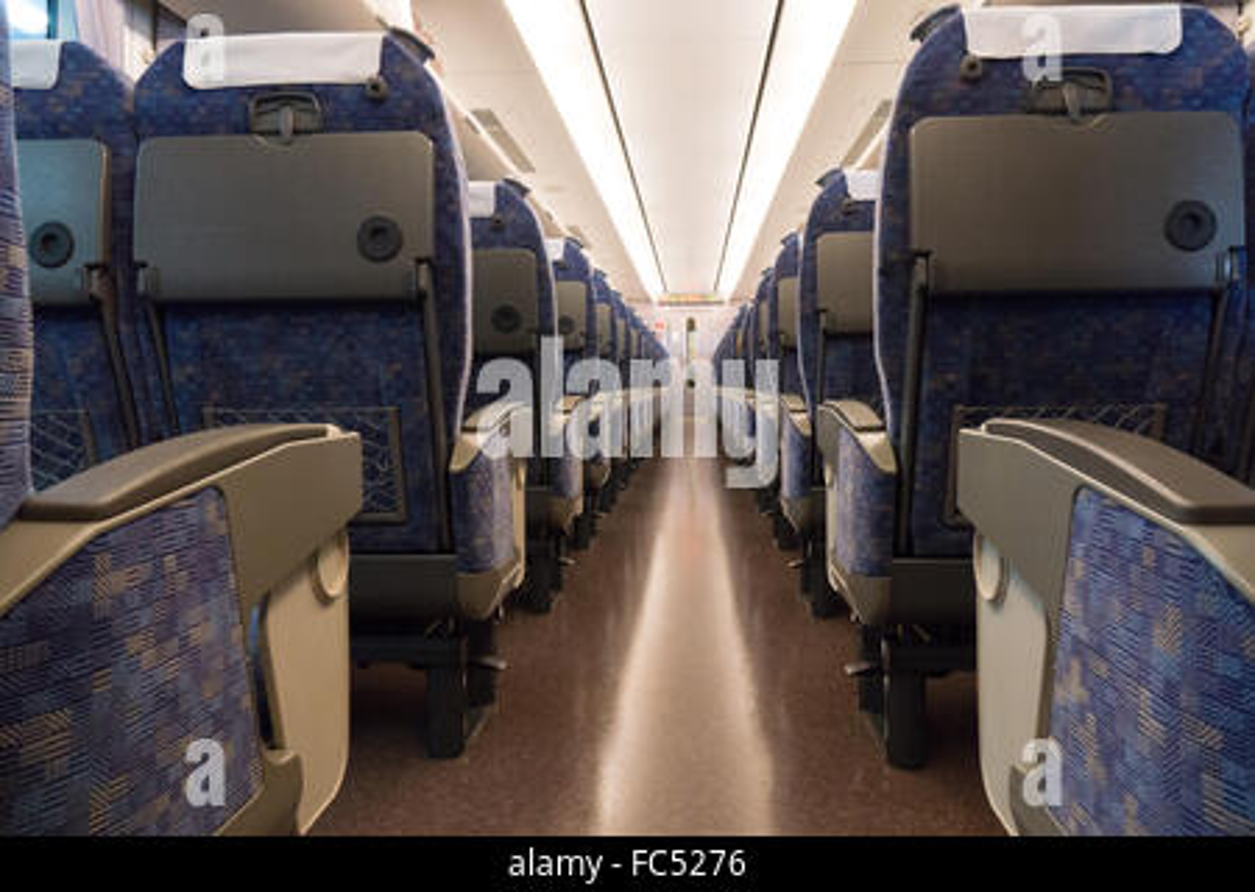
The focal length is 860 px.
The white headrest cover at <283, 59> is at a depth of 1207 millimetres.
The scene depth at the seat armrest at <157, 472> is 651 millimetres.
Comparing the point at <361, 383> and the point at <26, 578>, the smaller distance from the camera belongs to the point at <26, 578>.
